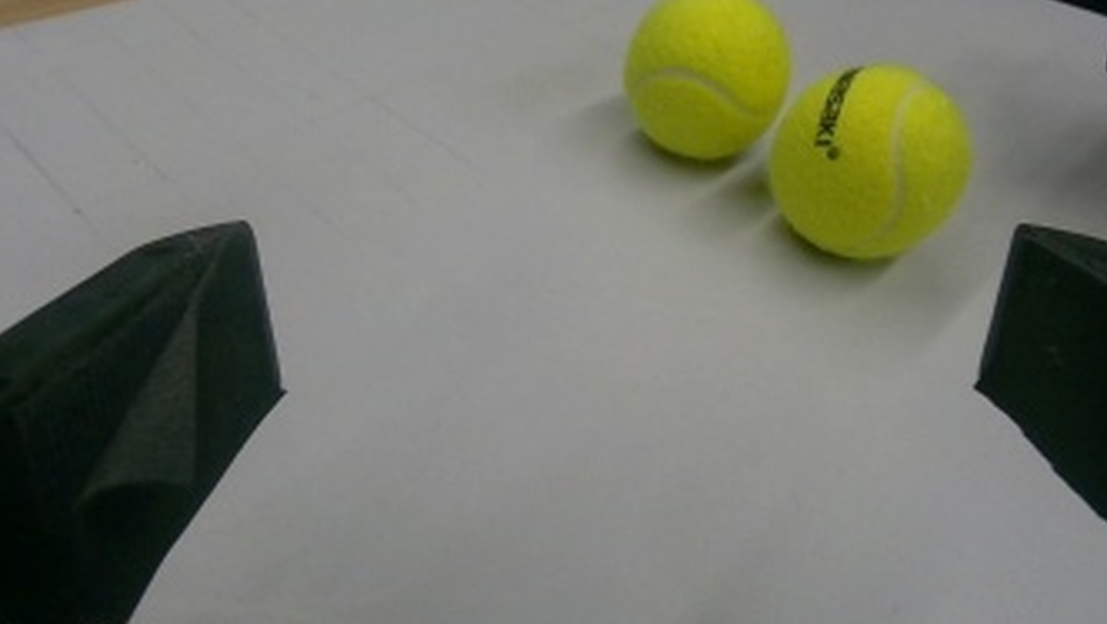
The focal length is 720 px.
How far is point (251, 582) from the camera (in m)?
0.17
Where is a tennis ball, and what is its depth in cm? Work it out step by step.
Location: (708, 51)
Edge pixels: (625, 73), (788, 73)
Apparent span = 788 - 625 = 163 px
Actual span ≈ 6.2 cm
Depth = focal length * actual span / apparent span = 720 * 6.2 / 163 = 27.4 cm
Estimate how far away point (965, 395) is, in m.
0.22
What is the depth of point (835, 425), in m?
0.21
